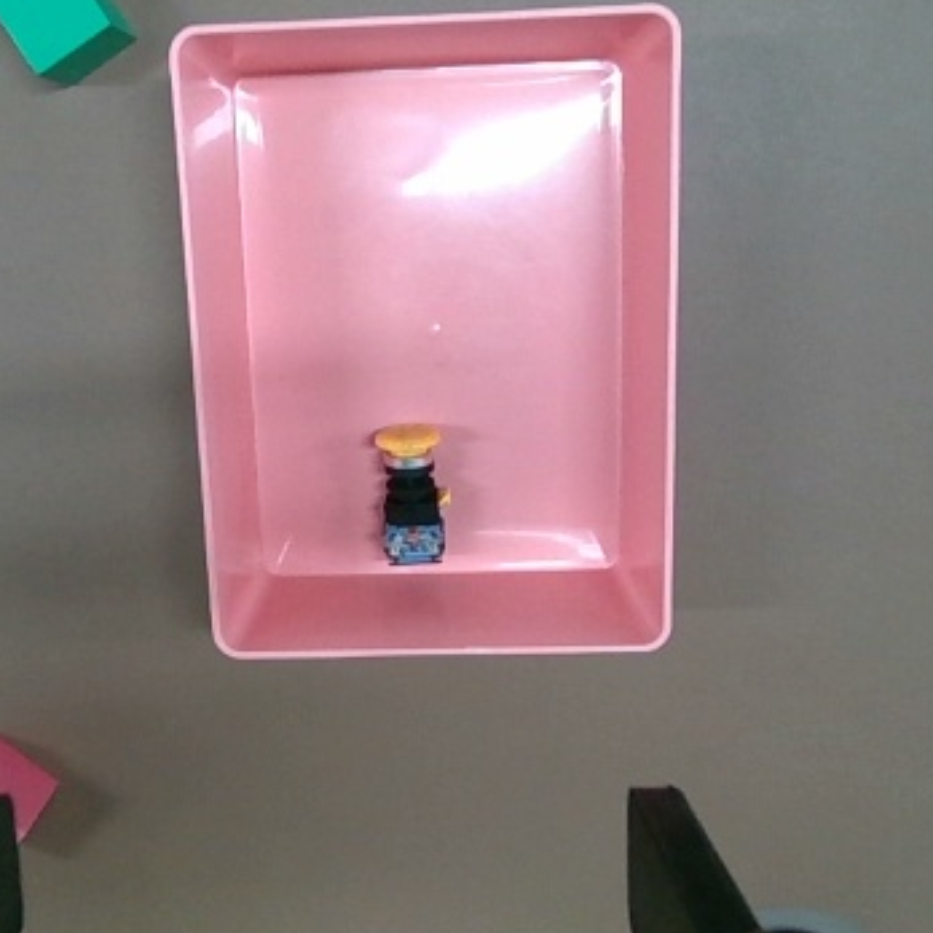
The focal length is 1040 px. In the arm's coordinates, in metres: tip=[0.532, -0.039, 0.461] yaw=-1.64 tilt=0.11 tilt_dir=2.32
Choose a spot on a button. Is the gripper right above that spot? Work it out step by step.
Button: at (411, 491)
Going straight down, the gripper lands at: (425, 376)
Offset right in the image ≈ -0.008 m
Offset up in the image ≈ -0.065 m
Image right, in the arm's axes = (cos(yaw), sin(yaw)) = (cos(-1.64), sin(-1.64)) = (-0.069, -0.998)
Image up, in the arm's axes = (-sin(yaw), cos(yaw)) = (0.998, -0.069)
Move = offset right × image right + offset up × image up = -0.008 × (-0.069, -0.998) + (-0.065) × (0.998, -0.069) = (-0.064, 0.012) m
Target = tip + move = (0.532, -0.039) + (-0.064, 0.012) = (0.468, -0.027) m
Distance to move = √((-0.064)² + 0.012²) = 0.065 m
Lined up (within 0.02 m)? 0.065 ≥ 0.02, so no
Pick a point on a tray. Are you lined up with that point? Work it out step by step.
Tray: at (427, 28)
Going straight down, the gripper lands at: (425, 376)
Offset right in the image ≈ 0.004 m
Offset up in the image ≈ 0.182 m
Image right, in the arm's axes = (cos(yaw), sin(yaw)) = (cos(-1.64), sin(-1.64)) = (-0.069, -0.998)
Image up, in the arm's axes = (-sin(yaw), cos(yaw)) = (0.998, -0.069)
Move = offset right × image right + offset up × image up = 0.004 × (-0.069, -0.998) + 0.182 × (0.998, -0.069) = (0.181, -0.017) m
Target = tip + move = (0.532, -0.039) + (0.181, -0.017) = (0.713, -0.056) m
Distance to move = √(0.181² + (-0.017)²) = 0.182 m
Lined up (within 0.02 m)? 0.182 ≥ 0.02, so no
